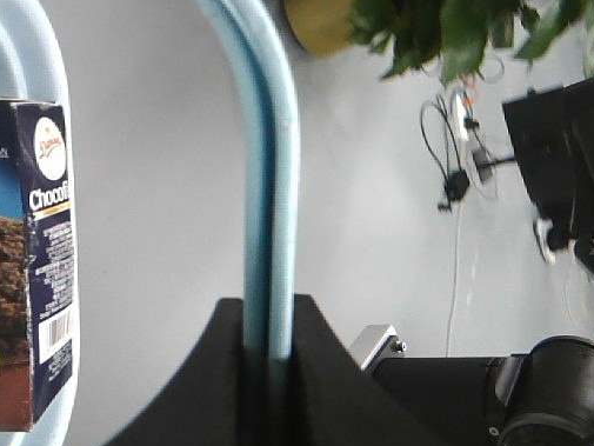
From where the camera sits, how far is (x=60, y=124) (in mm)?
249

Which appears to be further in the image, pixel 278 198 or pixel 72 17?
pixel 72 17

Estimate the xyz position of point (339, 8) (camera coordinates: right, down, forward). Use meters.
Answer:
(0.116, -0.588, 1.584)

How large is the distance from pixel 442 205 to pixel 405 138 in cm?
36.2

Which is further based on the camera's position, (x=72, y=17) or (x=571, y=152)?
(x=72, y=17)

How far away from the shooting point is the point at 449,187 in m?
2.518

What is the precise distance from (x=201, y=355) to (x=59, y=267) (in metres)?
0.178

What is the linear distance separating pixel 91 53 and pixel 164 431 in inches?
51.36

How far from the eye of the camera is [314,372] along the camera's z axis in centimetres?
9.0

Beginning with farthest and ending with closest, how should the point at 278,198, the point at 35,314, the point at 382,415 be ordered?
the point at 35,314 → the point at 278,198 → the point at 382,415

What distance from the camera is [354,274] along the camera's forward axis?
6.017 ft

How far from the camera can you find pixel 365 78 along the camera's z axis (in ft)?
6.829

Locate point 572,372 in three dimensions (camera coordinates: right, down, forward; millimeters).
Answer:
(199, 108, 444)

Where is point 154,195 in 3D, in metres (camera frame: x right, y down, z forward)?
(-0.314, -0.059, 1.269)

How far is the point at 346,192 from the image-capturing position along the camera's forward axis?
1875 mm

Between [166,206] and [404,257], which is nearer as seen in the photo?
[166,206]

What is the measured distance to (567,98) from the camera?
305mm

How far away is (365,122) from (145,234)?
1066mm

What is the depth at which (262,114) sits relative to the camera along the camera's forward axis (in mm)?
96

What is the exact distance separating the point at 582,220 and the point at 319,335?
267 mm

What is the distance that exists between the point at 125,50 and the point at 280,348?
1319mm

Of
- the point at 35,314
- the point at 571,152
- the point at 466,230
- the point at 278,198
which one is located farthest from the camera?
the point at 466,230

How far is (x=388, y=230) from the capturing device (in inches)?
80.77
